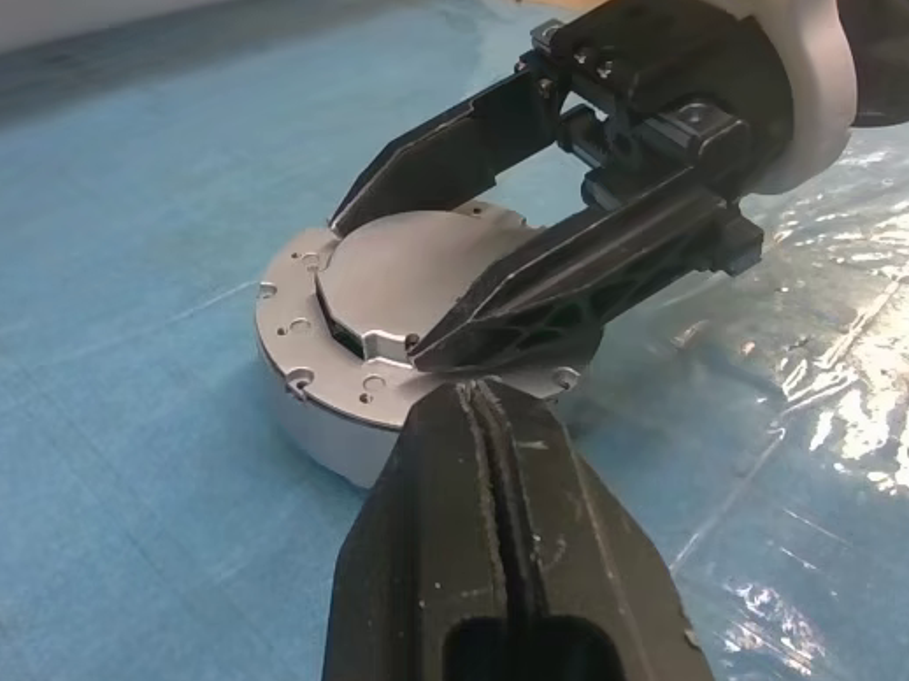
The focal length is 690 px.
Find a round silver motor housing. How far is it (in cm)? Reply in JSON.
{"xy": [344, 306], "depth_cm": 17.4}
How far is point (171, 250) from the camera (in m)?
0.296
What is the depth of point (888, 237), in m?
0.271
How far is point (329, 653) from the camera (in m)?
0.059
